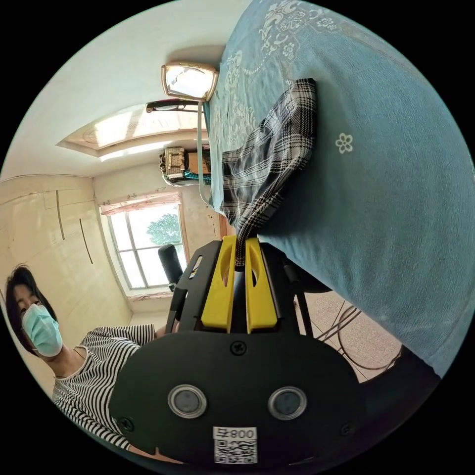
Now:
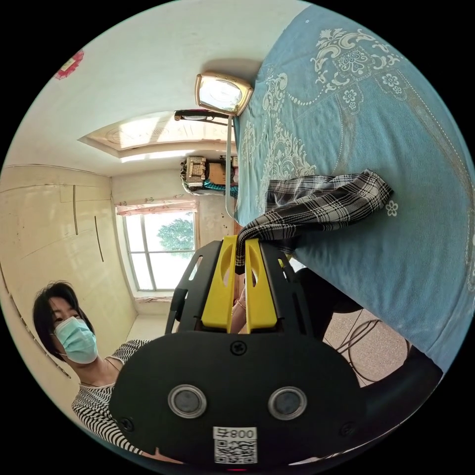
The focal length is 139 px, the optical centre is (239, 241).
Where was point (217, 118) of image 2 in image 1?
[188, 106]
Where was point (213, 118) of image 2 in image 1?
[184, 107]
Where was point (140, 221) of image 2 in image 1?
[125, 219]
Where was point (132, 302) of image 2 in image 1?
[126, 301]
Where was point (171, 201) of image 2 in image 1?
[153, 195]
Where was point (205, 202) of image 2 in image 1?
[187, 193]
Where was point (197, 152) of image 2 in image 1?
[174, 142]
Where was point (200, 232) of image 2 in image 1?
[185, 224]
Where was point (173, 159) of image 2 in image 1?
[151, 152]
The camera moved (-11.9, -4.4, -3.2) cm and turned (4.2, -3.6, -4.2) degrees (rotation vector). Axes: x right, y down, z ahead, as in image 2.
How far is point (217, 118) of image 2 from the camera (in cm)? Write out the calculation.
In image 1: (188, 106)
Lens distortion: too large to triangulate
Depth ~ 113.5 cm
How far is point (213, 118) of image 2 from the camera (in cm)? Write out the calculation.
In image 1: (184, 107)
Lens distortion: too large to triangulate
Depth ~ 112.6 cm
